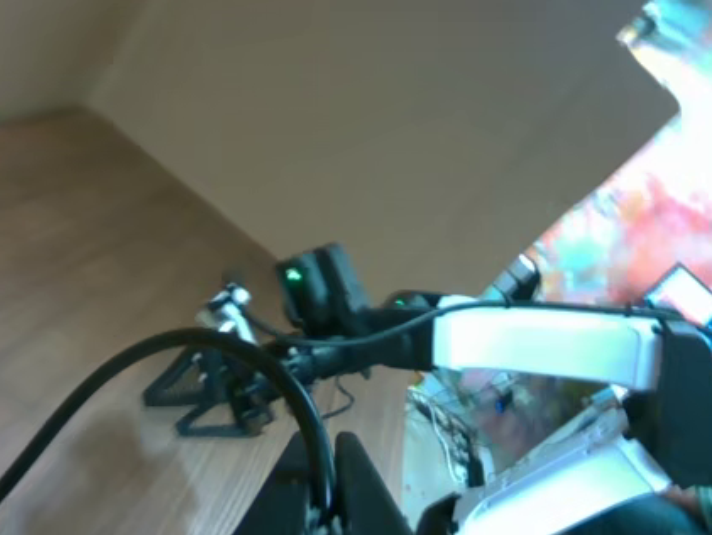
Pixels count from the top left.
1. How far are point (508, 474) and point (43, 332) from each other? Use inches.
19.7 in
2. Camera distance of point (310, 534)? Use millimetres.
70 mm
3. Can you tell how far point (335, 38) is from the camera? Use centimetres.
86.3 cm
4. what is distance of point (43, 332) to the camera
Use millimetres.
568 mm
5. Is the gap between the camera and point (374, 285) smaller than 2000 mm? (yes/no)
yes
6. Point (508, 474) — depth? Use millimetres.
540 mm
